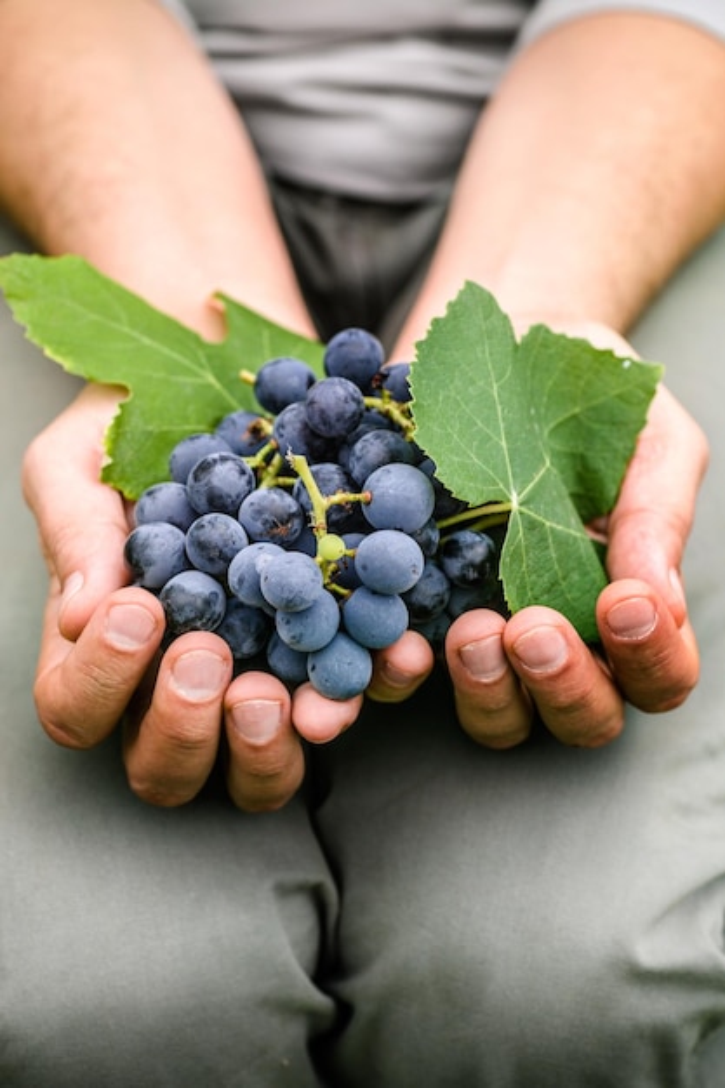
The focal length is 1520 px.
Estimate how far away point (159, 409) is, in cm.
43.9
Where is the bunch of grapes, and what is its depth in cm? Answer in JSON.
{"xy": [313, 524], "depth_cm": 37.5}
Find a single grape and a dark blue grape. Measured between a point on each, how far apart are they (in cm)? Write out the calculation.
Single grape: pixel (388, 560), depth ≈ 36.2 cm
Dark blue grape: pixel (399, 497), depth ≈ 36.9 cm
Offset in the image plane ≈ 1.5 cm
Depth offset = 36.9 - 36.2 = 0.7 cm
Distance = √(offset in the image plane² + depth offset²) = √(1.5² + 0.7²) = 1.7 cm
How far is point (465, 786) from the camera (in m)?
0.45
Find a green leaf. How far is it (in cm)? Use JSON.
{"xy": [532, 440], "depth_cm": 41.3}
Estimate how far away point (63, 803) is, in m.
0.44
